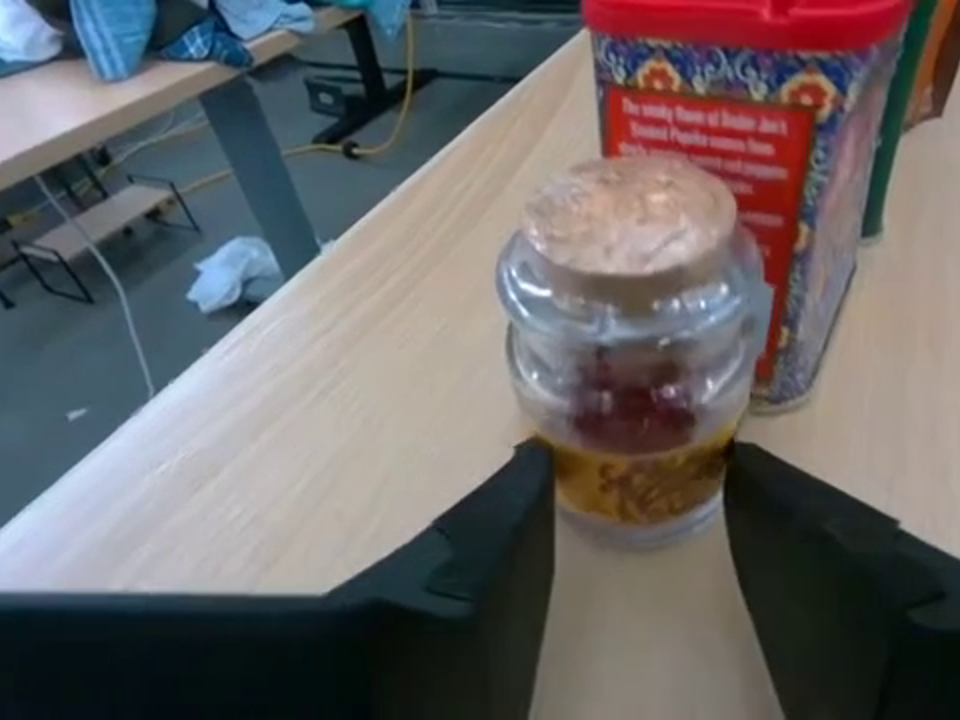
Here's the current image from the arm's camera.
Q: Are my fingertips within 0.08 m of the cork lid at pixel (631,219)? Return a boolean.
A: True
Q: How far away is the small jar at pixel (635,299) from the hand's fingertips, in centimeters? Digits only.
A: 3.7
